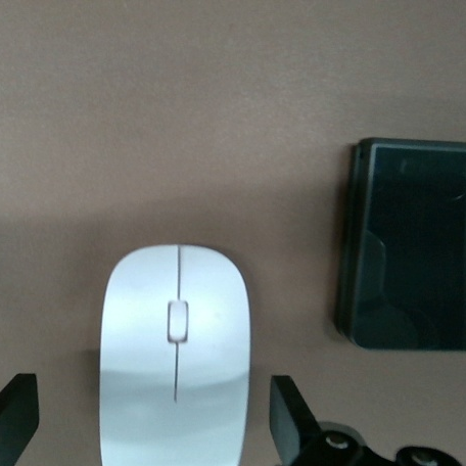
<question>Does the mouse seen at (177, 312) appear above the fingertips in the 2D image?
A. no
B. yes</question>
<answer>B</answer>
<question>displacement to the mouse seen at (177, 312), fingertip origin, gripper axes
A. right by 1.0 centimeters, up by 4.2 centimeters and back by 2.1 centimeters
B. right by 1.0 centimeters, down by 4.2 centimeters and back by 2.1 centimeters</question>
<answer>A</answer>
